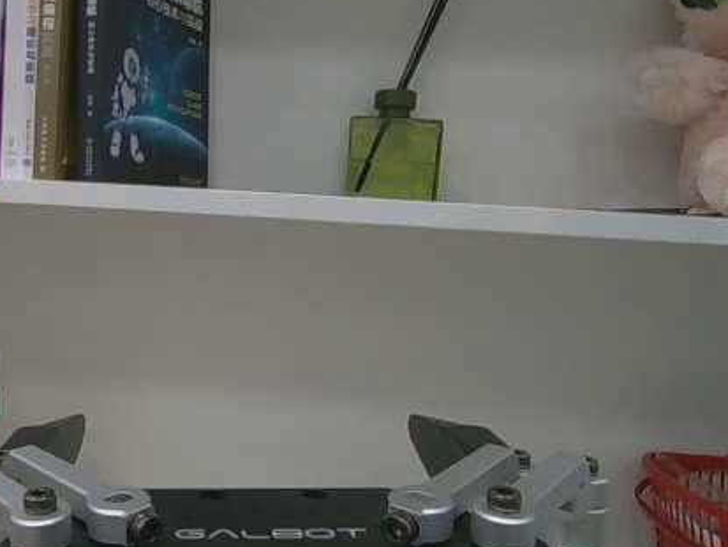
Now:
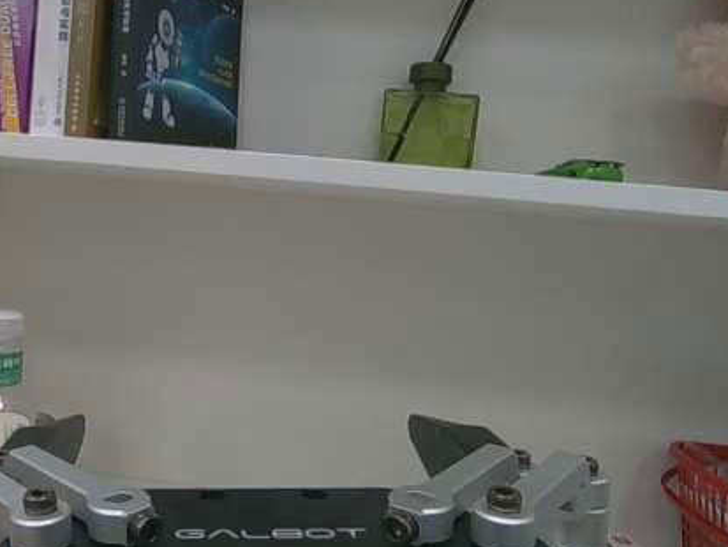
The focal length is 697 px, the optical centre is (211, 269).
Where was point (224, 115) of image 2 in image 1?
[194, 146]
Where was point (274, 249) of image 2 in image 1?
[248, 275]
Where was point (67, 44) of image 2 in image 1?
[34, 87]
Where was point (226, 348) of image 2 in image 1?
[205, 374]
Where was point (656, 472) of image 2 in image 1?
[629, 484]
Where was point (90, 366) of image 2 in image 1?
[71, 395]
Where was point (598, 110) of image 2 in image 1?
[560, 130]
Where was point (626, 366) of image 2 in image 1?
[597, 379]
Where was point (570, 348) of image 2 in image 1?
[541, 364]
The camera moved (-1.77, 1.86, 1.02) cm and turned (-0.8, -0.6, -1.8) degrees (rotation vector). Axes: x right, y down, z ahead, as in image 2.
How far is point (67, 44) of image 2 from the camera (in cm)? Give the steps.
Match in image 1: (34, 87)
Lens distortion: small
Corrected for the turn = (34, 87) rotated by (0.8, 0.6, 1.8) degrees = (47, 72)
Parallax in y = 72 - 44 = 28 px
Pixels from centre = 72 - 269 = -197 px
Depth = (focal length * move down - pixels from centre * move ahead) / parallax = (697 * 1.86 - (-197) * 1.02) / 28 = (1296.42 - (-200.94)) / 28 = 1497.36 / 28 = 53.5 cm
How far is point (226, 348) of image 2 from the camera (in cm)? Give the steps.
Match in image 1: (205, 374)
Lens distortion: small
Corrected for the turn = (205, 374) rotated by (0.8, 0.6, 1.8) degrees = (209, 364)
Parallax in x = 209 - 226 = -17 px
Pixels from centre = 209 - 211 = -2 px
Depth = (focal length * move right - pixels from centre * move ahead) / parallax = (697 * (-1.77) - (-2) * 1.02) / (-17) = (-1233.69 - (-2.04)) / (-17) = -1231.65 / (-17) = 72.5 cm
